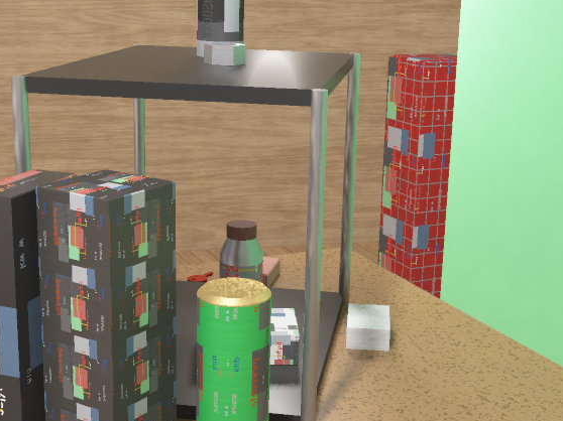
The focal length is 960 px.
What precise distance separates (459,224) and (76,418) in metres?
0.745

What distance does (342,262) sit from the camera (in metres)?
1.032

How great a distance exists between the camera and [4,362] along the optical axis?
670mm

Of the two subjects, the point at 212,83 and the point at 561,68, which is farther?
the point at 561,68

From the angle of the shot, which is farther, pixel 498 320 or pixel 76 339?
pixel 498 320

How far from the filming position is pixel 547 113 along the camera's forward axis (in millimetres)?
1128

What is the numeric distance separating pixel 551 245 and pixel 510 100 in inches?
7.38

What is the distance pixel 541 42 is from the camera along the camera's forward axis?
1.127 metres

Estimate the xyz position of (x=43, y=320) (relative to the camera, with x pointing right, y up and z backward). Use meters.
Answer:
(-0.167, -0.078, -0.679)

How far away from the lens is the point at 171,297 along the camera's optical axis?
0.696 meters

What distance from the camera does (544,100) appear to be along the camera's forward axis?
1.131m

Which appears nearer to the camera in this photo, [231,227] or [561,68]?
[231,227]

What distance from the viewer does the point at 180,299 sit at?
1.012 meters

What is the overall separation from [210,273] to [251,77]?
1.361 feet

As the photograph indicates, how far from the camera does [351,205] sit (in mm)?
1017

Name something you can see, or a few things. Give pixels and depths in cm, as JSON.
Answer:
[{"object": "can", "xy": [233, 370], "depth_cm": 67.1}, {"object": "box", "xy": [108, 315], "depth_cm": 64.3}, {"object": "nut", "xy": [224, 53], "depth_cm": 83.4}, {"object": "block", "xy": [368, 327], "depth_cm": 92.1}]

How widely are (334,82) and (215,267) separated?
0.423 metres

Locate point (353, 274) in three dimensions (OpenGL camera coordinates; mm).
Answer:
(86, -76, -1149)
